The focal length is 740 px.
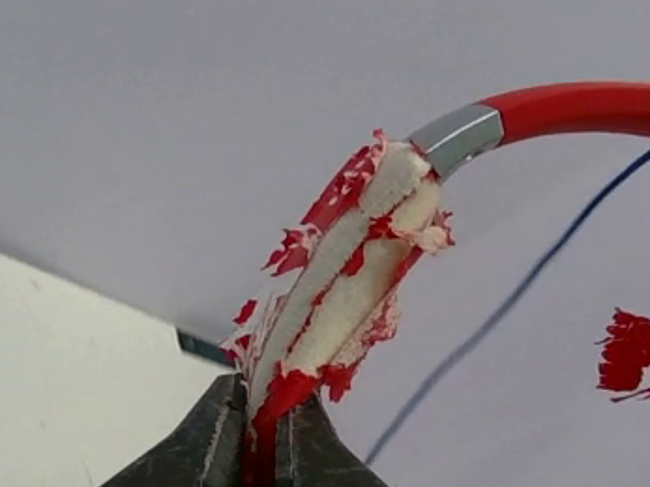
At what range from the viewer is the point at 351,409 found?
0.934 m

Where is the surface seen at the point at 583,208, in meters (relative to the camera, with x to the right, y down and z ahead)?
(0.295, -0.038, 0.859)

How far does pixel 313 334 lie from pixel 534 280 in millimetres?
781

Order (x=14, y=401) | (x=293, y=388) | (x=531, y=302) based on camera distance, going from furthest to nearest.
1. (x=531, y=302)
2. (x=14, y=401)
3. (x=293, y=388)

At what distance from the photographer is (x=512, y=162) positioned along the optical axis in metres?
0.827

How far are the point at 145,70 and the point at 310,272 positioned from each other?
1.668ft

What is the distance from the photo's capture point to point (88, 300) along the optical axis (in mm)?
785

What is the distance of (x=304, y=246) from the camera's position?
128mm

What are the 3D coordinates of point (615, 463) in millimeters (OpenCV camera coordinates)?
(297, 225, 743)

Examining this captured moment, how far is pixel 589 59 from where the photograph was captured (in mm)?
721

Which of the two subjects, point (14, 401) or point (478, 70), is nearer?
point (14, 401)

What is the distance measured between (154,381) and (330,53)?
405 mm

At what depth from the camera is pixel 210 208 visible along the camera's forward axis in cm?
74.8

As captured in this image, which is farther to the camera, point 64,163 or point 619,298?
point 619,298

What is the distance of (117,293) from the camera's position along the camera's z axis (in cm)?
81.9

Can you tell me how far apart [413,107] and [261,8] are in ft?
0.636

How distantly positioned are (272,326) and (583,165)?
0.804m

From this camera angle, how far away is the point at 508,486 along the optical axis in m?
0.791

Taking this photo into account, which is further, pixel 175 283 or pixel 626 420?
pixel 175 283

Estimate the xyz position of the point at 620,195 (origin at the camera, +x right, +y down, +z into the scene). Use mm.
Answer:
(331, -52, 844)

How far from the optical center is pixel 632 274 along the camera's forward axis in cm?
80.7

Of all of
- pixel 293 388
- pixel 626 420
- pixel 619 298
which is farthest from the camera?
pixel 619 298

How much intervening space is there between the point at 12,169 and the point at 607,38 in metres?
0.551
